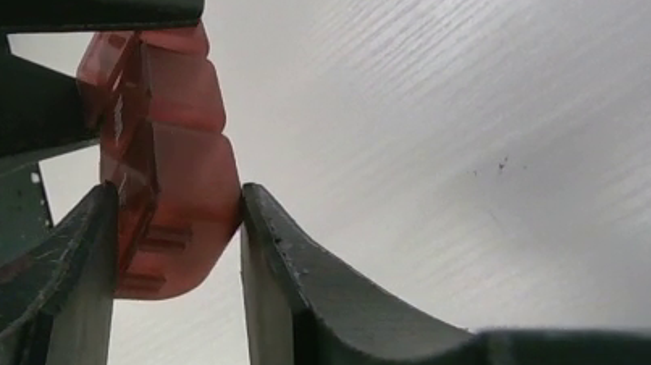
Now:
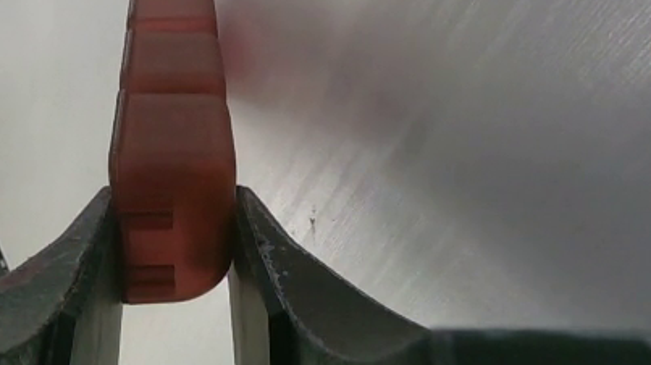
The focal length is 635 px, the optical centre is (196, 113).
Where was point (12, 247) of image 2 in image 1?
hidden
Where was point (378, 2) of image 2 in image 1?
[638, 27]
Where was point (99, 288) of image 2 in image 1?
on the gripper
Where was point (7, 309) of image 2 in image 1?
on the gripper
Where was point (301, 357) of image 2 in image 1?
on the gripper
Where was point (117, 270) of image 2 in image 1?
on the gripper
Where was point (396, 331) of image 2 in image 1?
on the gripper
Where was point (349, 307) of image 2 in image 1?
on the gripper
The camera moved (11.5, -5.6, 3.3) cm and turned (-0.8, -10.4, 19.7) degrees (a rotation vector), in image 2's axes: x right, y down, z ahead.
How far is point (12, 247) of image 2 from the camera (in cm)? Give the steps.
In image 1: hidden, so can't triangulate
Depth ~ 41.6 cm
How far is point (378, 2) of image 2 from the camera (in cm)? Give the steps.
In image 1: (638, 27)
Lens distortion: small
Corrected for the turn = (638, 27) rotated by (0.8, 10.4, -19.7) degrees = (766, -185)
Shift in x = 766 - 378 = 388 px
Pixels from centre = 766 - 196 = 570 px
Depth = (focal length * move right - pixels from centre * move ahead) / shift = (635 * 11.5 - 570 * 3.3) / 388 = (7302.5 - 1881) / 388 = 5421.5 / 388 = 14.0 cm
